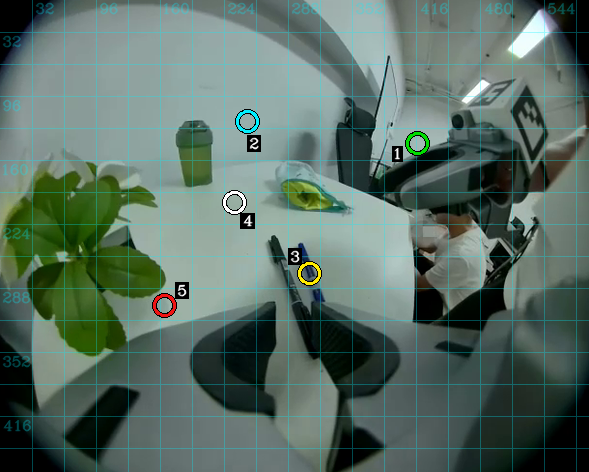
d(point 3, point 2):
26.1 inches
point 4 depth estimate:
10.8 inches
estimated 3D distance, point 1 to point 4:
188.2 inches
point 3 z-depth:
6.4 inches
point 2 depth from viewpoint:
19.8 inches
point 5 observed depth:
4.1 inches
